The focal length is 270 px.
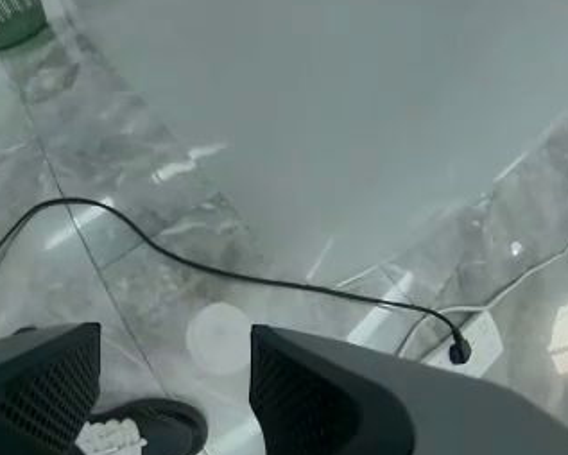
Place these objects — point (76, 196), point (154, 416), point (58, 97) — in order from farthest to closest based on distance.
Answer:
point (58, 97)
point (76, 196)
point (154, 416)

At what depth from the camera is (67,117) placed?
0.474 metres

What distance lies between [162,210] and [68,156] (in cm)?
26.4

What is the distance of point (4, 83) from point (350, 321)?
1140 mm

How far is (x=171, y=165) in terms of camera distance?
1.580 ft

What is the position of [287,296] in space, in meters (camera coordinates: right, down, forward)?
(0.008, 0.108, 0.438)

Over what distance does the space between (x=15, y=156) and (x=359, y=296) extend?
77.3 cm

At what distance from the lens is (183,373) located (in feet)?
1.180

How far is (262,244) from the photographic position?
46.2 centimetres

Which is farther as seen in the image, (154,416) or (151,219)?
(151,219)

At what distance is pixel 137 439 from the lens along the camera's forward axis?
0.248m

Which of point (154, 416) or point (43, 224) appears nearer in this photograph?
point (154, 416)

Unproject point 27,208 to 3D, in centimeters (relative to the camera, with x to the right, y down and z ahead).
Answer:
(-49.0, -2.7, 37.0)

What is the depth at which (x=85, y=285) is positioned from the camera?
0.359 m

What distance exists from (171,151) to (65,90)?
40.8cm

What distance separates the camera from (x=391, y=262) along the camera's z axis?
0.495 m

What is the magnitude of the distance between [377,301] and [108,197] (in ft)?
1.653

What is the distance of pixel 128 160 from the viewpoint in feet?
1.525

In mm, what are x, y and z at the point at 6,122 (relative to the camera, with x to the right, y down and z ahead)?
(-706, -276, 425)

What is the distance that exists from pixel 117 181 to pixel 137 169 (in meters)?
0.047

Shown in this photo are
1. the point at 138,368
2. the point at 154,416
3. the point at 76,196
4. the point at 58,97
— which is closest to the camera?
the point at 154,416

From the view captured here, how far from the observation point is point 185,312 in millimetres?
391
